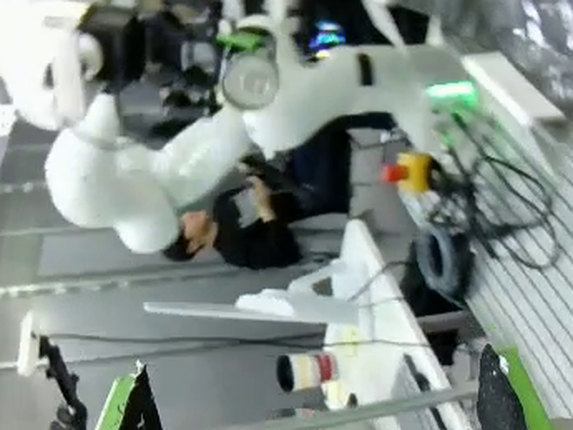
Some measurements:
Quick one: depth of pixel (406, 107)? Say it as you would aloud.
ninety-nine centimetres
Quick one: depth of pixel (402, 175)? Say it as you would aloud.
one hundred fourteen centimetres
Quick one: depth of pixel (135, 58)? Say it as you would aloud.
fifty-seven centimetres
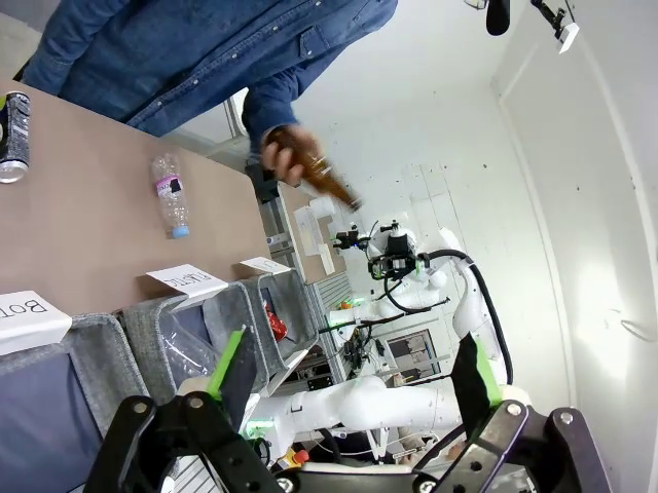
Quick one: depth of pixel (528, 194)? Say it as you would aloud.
two hundred ninety-seven centimetres
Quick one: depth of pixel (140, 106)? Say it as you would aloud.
sixty-three centimetres
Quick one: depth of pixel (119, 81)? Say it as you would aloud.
fifty-four centimetres
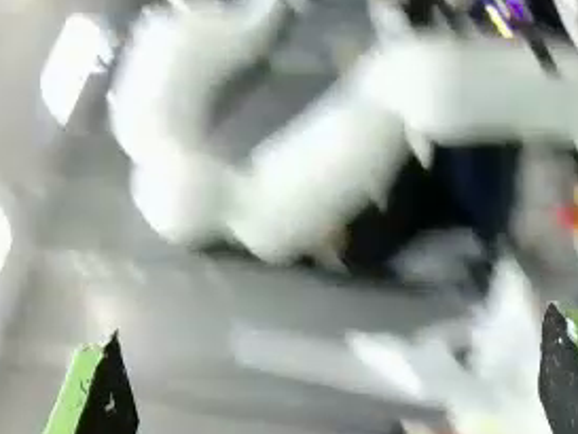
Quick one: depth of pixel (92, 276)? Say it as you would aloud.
three hundred fifty-four centimetres
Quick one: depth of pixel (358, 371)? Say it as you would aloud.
one hundred eleven centimetres
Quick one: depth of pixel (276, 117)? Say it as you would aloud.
four hundred eighty-one centimetres
